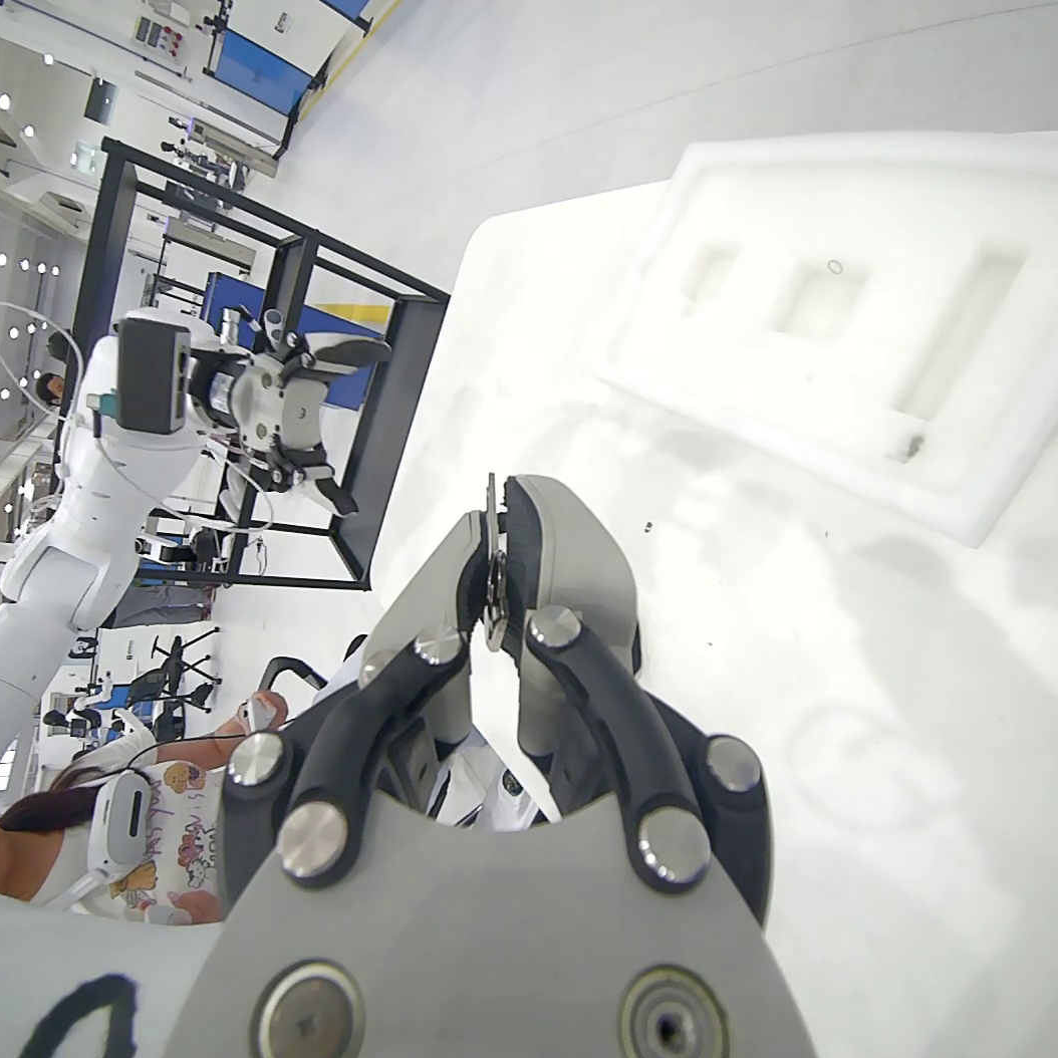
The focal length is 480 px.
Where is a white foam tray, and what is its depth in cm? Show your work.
Position in the image: (895, 314)
Edge pixels: (802, 465), (950, 135)
Span in pixels = √((950 - 802)² + (465 - 135)²) = 362 px
True span ≈ 20.0 cm
Distance from the camera = focal length × true span / span in pixels = 480 × 20.0 / 362 = 26.5 cm
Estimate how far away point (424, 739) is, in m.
0.08
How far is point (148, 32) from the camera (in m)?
3.38
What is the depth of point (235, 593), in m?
3.45
